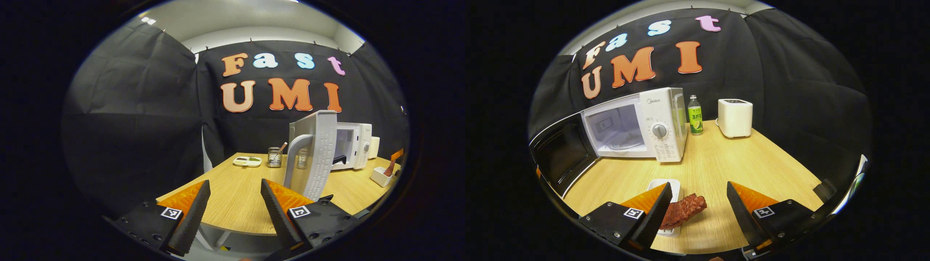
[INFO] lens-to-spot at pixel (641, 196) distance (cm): 9.6
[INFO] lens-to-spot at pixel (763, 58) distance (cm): 56.2
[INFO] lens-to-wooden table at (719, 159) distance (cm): 35.5
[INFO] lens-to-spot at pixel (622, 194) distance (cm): 21.5
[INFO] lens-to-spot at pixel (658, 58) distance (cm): 56.4
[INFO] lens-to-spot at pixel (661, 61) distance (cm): 57.7
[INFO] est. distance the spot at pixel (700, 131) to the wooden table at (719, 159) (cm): 22.8
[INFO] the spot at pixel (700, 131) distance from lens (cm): 55.2
